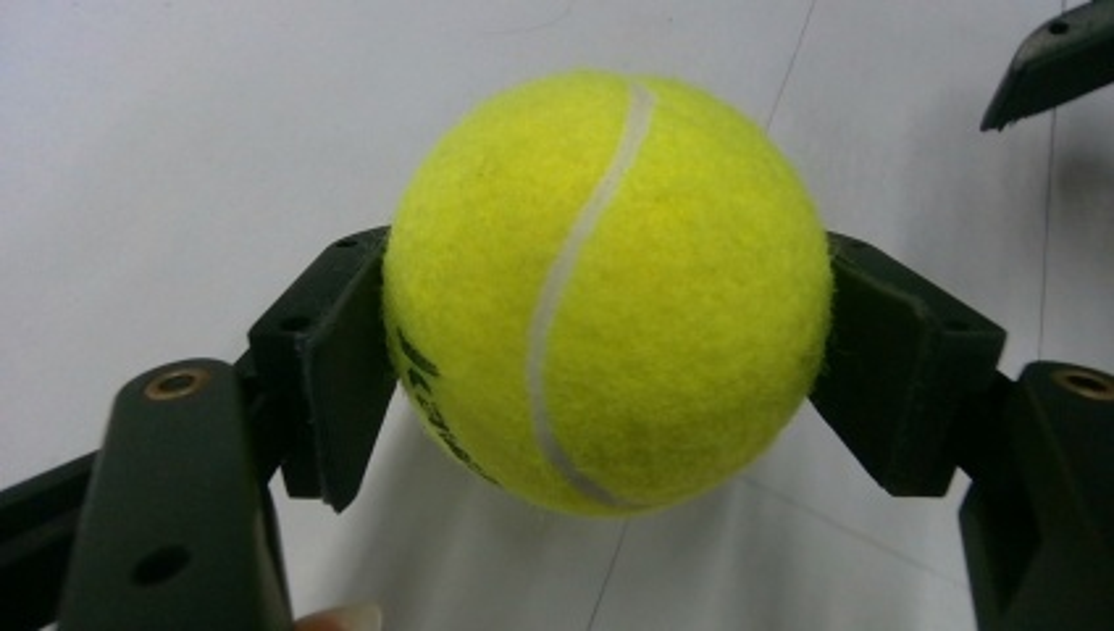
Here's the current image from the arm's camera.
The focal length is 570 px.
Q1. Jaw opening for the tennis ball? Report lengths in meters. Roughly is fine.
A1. 0.05 metres

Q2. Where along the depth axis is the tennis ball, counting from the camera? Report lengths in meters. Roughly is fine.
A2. 0.06 metres

